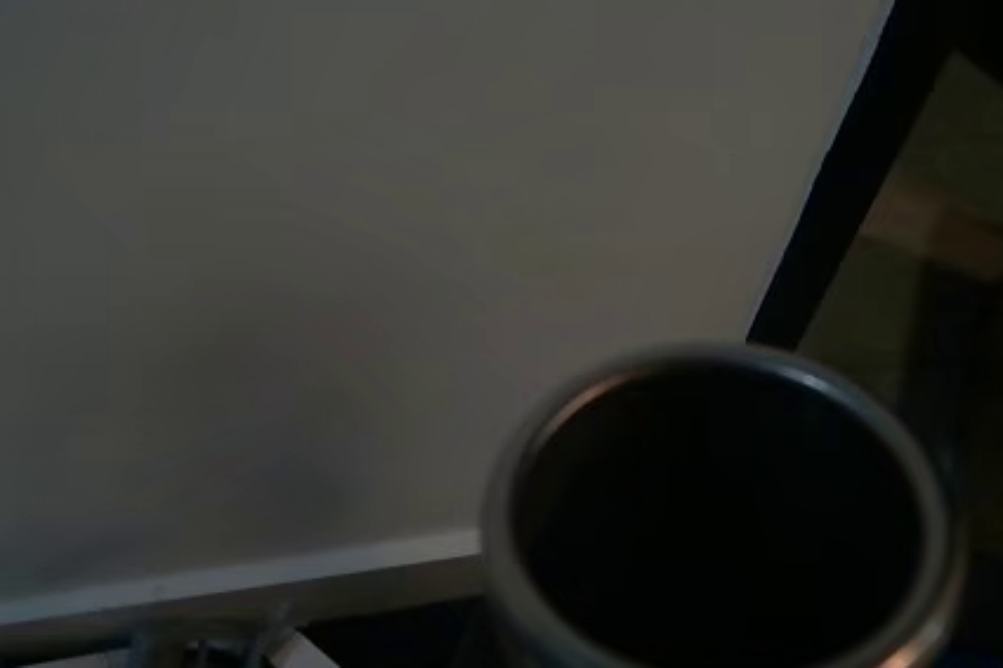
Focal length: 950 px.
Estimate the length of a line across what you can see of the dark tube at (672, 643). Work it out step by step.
Actual size ≈ 3.8 cm
Endpoints: (501, 643), (945, 643)
Apparent size = 945 − 501 = 444 px
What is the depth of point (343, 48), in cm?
30.3
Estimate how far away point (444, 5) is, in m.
0.299
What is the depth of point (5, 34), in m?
0.274
